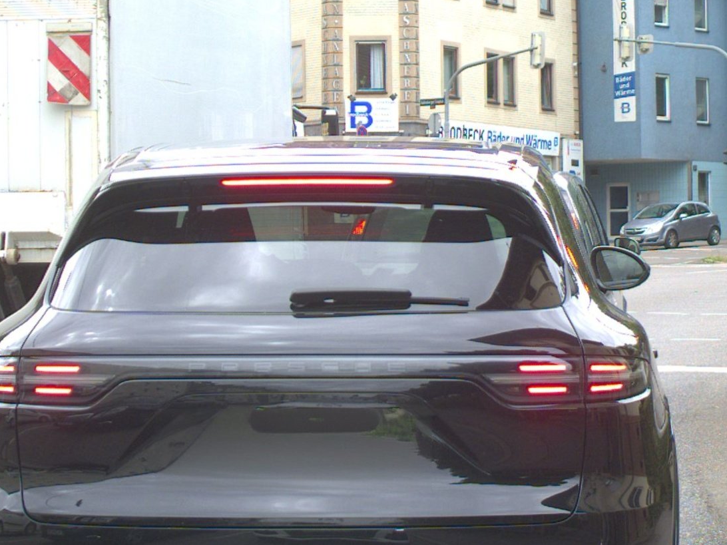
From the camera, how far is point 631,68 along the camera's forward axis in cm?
7812

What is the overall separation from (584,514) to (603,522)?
13 centimetres

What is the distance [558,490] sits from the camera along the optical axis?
549cm

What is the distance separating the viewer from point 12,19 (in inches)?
520

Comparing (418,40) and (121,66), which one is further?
(418,40)

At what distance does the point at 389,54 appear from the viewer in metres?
74.1

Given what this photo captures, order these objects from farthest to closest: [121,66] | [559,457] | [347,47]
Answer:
[347,47]
[121,66]
[559,457]

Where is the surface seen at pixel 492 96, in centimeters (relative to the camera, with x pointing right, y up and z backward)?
(411, 556, -7223)

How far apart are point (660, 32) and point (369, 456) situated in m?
73.2

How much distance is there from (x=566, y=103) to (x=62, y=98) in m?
64.8

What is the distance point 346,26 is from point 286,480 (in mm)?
63885

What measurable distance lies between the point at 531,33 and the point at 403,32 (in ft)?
22.9

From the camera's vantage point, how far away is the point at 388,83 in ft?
243

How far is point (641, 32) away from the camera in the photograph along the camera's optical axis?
3070 inches

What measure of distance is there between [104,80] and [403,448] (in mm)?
7785

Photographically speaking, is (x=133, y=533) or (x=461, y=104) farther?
(x=461, y=104)

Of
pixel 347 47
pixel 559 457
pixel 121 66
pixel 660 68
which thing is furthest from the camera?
pixel 660 68

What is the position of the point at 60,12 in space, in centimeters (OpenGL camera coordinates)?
(-176, 149, -1316)

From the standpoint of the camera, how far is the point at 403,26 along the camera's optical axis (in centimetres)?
6894

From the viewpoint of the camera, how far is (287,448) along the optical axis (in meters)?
5.51

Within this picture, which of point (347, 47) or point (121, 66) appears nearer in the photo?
point (121, 66)

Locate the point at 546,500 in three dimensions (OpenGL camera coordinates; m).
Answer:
(0.45, -0.56, -5.63)

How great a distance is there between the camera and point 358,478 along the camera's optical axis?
5593mm
